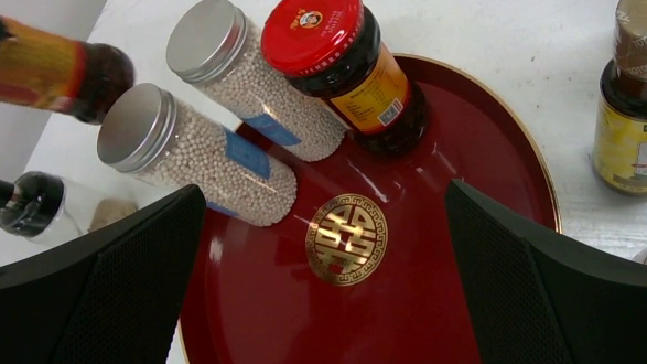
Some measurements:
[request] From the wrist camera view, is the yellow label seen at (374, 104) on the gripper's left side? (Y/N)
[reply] N
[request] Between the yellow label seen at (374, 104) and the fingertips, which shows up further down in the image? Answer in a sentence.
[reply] The fingertips are further down in the image.
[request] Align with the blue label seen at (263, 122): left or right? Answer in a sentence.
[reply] The blue label seen at (263, 122) lies to the gripper's left.
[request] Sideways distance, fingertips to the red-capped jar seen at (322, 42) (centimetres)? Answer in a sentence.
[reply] The left/right displacement of the red-capped jar seen at (322, 42) relative to the tool tip is 0.3 centimetres left.
